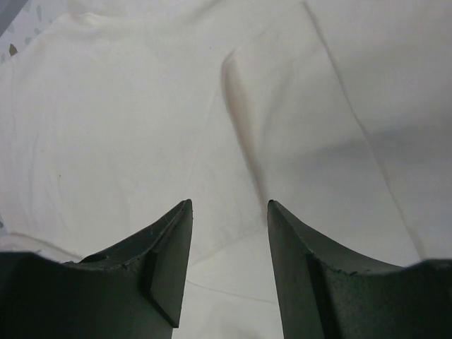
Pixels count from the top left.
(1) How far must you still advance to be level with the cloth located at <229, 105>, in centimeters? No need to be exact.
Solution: Approx. 8 cm.
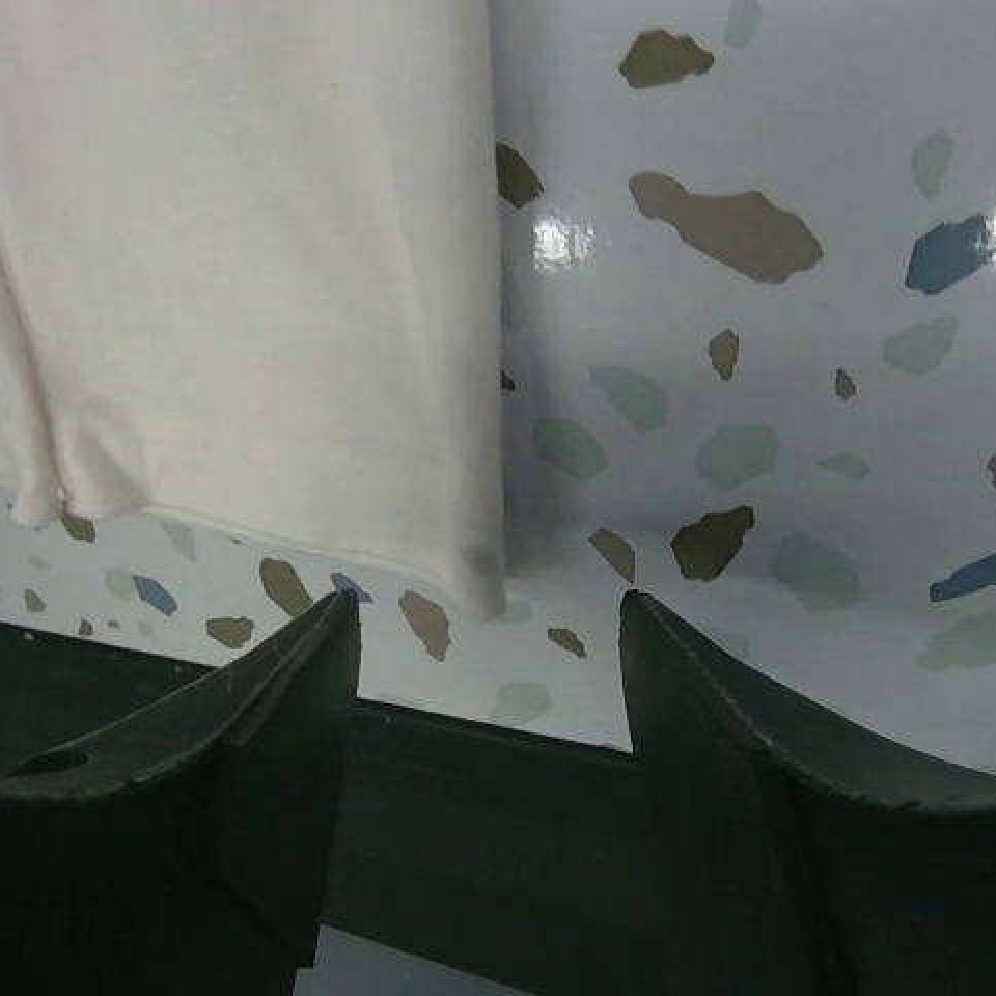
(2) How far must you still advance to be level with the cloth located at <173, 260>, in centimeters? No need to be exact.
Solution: Approx. 7 cm.
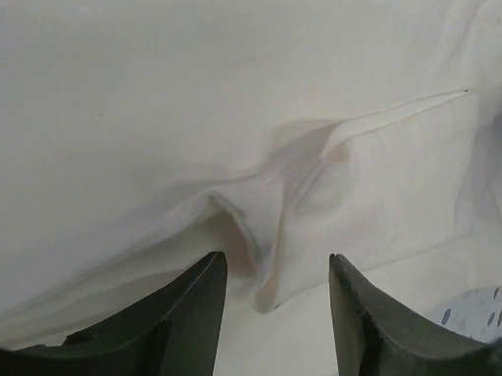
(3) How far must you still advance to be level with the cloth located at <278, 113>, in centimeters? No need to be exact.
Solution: Approx. 8 cm.
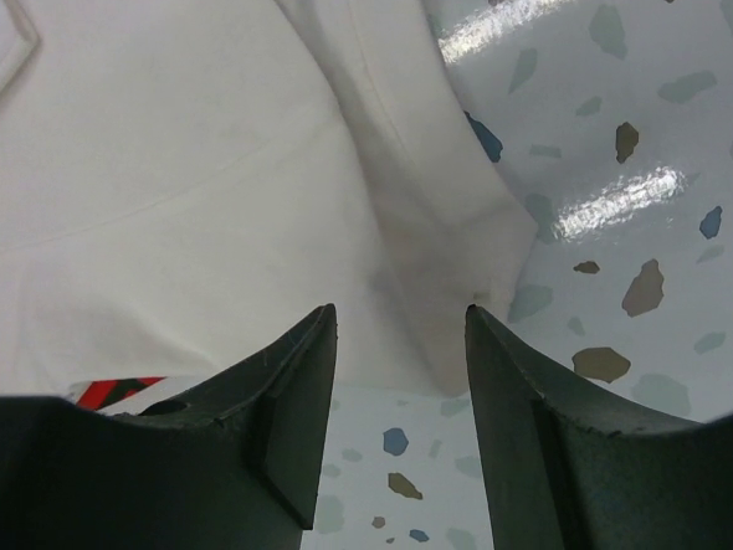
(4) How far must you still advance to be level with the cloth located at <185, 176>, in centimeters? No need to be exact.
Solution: Approx. 7 cm.
